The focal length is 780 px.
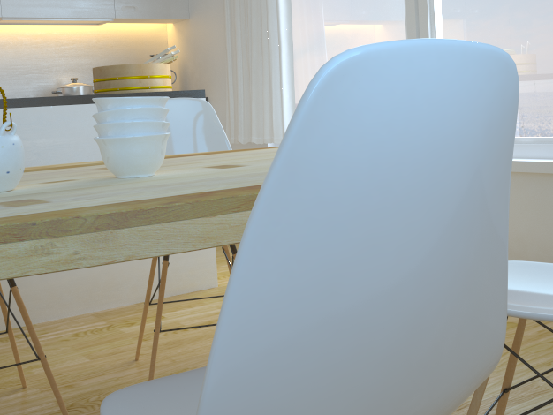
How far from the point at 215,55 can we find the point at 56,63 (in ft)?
3.89

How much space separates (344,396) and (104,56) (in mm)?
5425

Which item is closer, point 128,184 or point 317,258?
point 317,258

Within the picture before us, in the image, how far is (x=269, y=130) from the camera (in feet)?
16.0

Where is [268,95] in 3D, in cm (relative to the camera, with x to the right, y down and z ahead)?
(-5, -70, 487)

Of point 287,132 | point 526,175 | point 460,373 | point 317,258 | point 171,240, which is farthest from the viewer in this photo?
point 526,175

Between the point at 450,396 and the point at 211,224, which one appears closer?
the point at 450,396

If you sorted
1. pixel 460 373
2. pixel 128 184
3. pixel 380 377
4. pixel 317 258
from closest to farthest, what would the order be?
pixel 317 258 → pixel 380 377 → pixel 460 373 → pixel 128 184

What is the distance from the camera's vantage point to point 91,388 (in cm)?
248

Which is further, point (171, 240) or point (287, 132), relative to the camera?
point (171, 240)

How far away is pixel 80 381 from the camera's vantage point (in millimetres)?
2562

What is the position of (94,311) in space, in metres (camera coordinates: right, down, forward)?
(-0.80, 0.45, 3.44)

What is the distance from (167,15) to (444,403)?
17.0 feet

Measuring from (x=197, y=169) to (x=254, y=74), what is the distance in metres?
3.39

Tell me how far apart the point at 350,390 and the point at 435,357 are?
0.38 feet

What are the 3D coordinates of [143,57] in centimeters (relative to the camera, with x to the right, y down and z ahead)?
(-104, -117, 604)

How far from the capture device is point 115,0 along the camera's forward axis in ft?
17.9

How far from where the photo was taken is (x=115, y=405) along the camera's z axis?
40.2 inches

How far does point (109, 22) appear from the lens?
5.57 m

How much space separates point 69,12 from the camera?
17.3 feet

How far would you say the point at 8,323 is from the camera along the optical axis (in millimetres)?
2370

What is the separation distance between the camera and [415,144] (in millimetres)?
722

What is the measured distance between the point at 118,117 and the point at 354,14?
10.4ft
